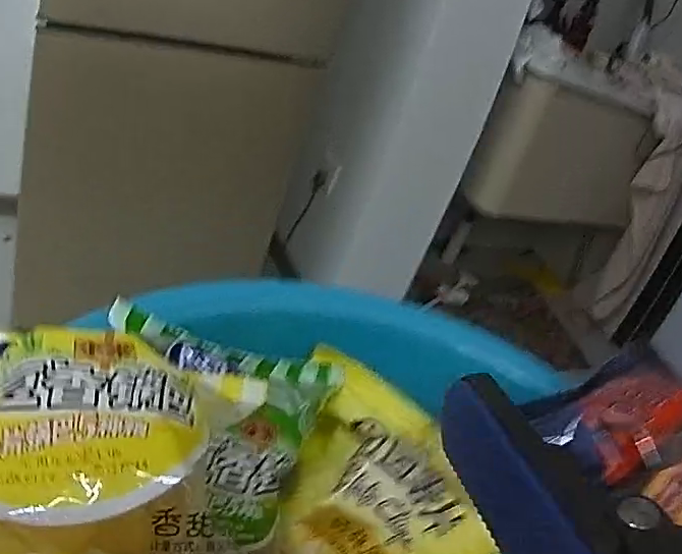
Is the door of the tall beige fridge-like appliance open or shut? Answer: Shut
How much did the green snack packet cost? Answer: The photo doesn't show its price, so I can't tell.
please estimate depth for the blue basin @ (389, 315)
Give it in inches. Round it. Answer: 13 in
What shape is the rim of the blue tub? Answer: Rounded, curved
